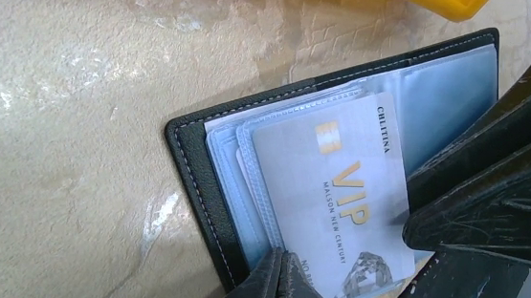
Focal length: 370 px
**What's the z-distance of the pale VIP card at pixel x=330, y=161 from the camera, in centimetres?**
13.7 cm

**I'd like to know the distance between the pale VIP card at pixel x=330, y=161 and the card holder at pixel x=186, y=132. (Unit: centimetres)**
5.2 cm

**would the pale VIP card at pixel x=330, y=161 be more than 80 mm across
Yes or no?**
no

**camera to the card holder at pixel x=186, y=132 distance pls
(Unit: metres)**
0.121 m

